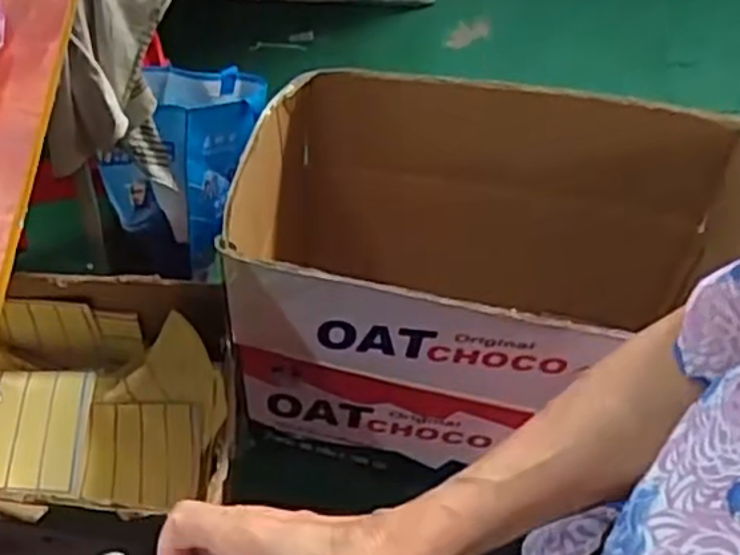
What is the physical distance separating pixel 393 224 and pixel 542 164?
0.233 meters

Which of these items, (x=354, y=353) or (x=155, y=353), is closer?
(x=354, y=353)

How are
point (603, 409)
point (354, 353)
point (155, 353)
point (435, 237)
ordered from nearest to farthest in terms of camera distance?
point (603, 409) < point (354, 353) < point (155, 353) < point (435, 237)

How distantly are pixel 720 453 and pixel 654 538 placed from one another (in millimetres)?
36

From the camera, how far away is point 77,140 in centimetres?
96.1

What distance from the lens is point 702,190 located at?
1.206 meters

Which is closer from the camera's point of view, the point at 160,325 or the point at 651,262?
the point at 160,325

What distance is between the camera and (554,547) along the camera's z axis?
0.455 meters

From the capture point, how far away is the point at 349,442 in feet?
3.675

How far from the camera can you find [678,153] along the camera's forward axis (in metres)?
1.163

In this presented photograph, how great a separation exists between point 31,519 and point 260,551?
60.9 cm

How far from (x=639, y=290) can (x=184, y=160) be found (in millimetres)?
726

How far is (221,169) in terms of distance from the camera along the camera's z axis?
45.27 inches

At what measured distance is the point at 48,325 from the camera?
112.3 centimetres

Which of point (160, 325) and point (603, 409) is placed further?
point (160, 325)

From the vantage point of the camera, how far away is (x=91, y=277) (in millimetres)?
1056

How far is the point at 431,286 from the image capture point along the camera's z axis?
4.495 ft

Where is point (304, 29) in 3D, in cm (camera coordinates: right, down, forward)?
(-14.9, -54.1, 183.6)

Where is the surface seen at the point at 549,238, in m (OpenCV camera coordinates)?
(0.264, -0.057, 1.307)

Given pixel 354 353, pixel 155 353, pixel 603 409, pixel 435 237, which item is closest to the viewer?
pixel 603 409

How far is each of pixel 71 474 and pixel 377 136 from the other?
611 mm

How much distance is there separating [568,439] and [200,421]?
2.262 feet

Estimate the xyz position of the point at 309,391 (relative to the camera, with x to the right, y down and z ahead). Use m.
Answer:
(-0.079, 0.145, 1.054)
